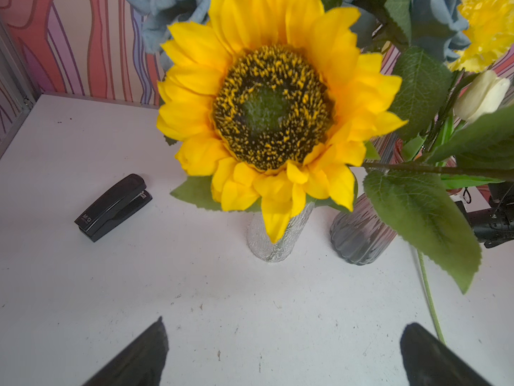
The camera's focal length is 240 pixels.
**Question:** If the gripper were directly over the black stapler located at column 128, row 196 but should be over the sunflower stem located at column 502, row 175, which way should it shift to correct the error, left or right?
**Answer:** Right.

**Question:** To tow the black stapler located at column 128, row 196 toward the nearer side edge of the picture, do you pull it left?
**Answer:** Yes.

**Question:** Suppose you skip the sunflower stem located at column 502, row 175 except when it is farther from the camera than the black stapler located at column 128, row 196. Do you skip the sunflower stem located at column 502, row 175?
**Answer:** Yes.

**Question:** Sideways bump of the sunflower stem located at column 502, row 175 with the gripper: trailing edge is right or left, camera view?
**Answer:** Left.

